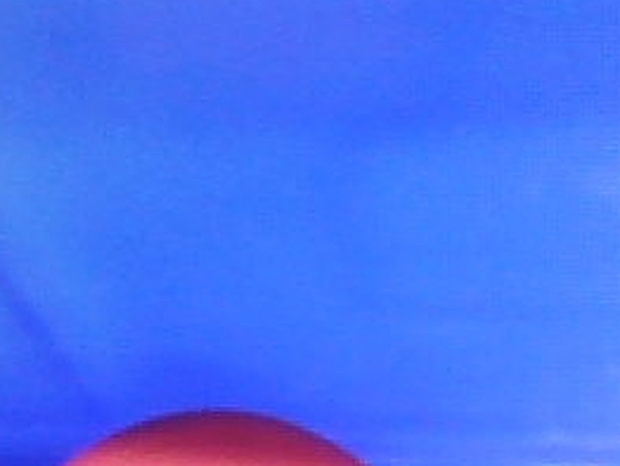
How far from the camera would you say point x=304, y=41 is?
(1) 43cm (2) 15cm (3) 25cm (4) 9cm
(4) 9cm
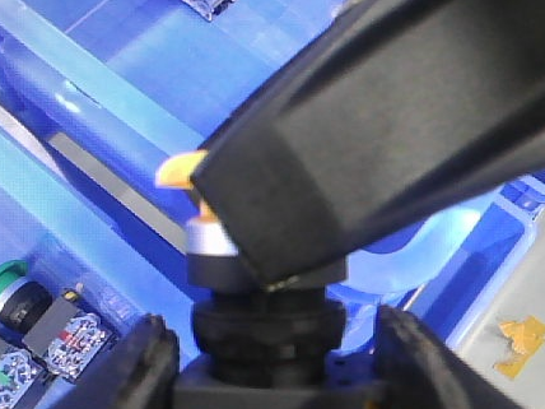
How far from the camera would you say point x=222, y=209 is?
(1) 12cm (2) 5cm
(1) 12cm
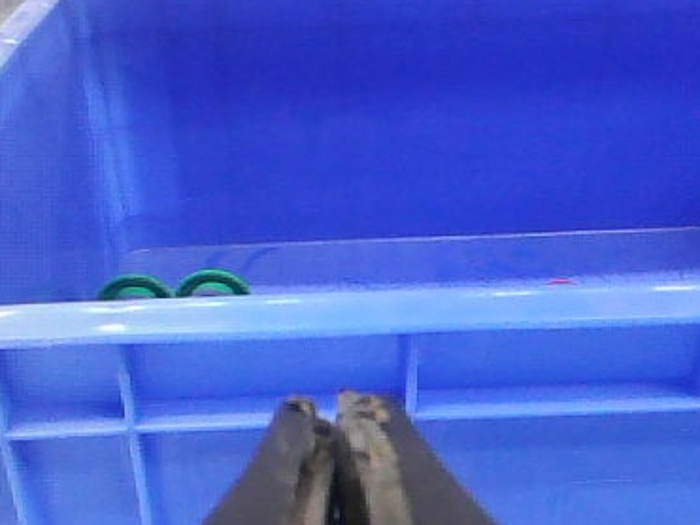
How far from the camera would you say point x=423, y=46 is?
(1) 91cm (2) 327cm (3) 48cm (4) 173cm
(3) 48cm
